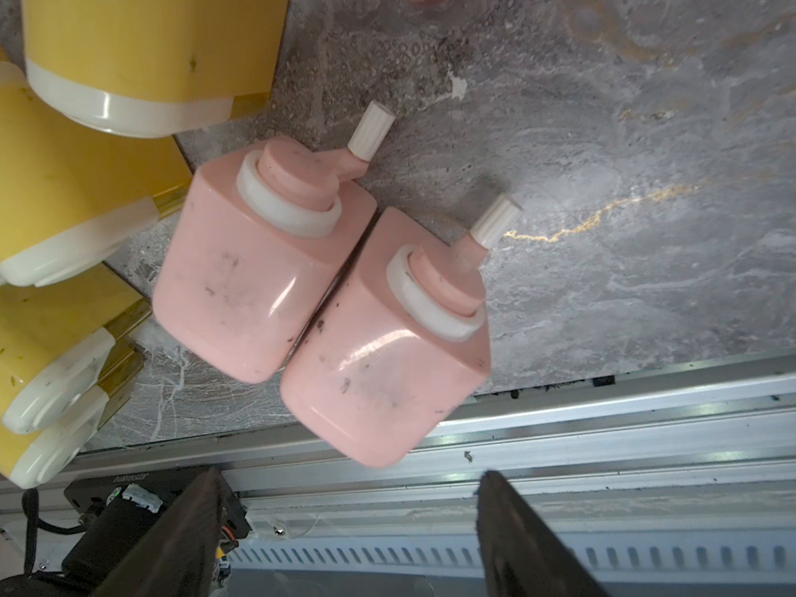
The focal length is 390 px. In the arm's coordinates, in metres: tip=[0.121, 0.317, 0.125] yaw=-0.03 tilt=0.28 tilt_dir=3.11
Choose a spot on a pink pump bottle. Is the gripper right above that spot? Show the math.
Pink pump bottle: at (392, 357)
Spot straight below the gripper: (385, 393)
Offset right in the image ≈ 0.002 m
Offset up in the image ≈ 0.013 m
Image right, in the arm's axes = (cos(yaw), sin(yaw)) = (cos(-0.03), sin(-0.03)) = (1.000, -0.030)
Image up, in the arm's axes = (-sin(yaw), cos(yaw)) = (0.030, 1.000)
Move = offset right × image right + offset up × image up = 0.002 × (1.000, -0.030) + 0.013 × (0.030, 1.000) = (0.002, 0.013) m
Goal = tip + move = (0.121, 0.317) + (0.002, 0.013) = (0.123, 0.330) m
Length of the move = √(0.002² + 0.013²) = 0.013 m
Lined up (within 0.02 m)? 0.013 < 0.02, so yes
